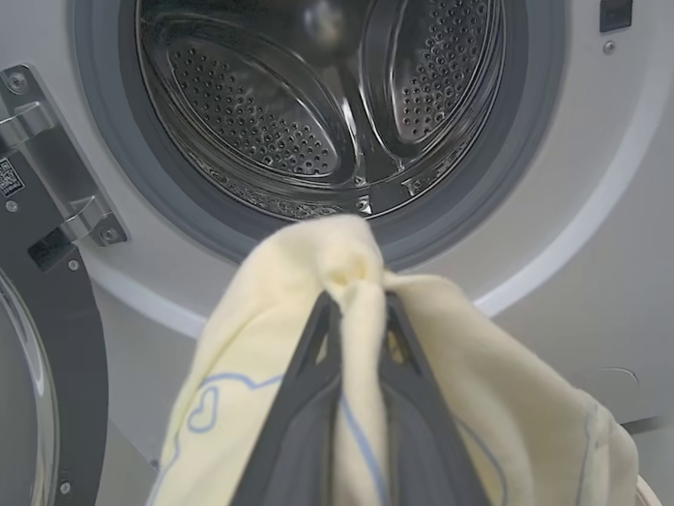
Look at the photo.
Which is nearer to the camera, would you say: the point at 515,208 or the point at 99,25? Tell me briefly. The point at 99,25 is in front.
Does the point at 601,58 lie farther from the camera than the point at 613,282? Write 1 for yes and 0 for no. 0
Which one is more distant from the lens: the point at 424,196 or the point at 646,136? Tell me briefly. I think the point at 424,196.
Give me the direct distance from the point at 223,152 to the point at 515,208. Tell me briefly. Approximately 22.8 cm.
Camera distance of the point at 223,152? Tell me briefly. It's roughly 37.8 cm from the lens.
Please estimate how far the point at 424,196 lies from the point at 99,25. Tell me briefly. Around 23.7 cm, point to point.
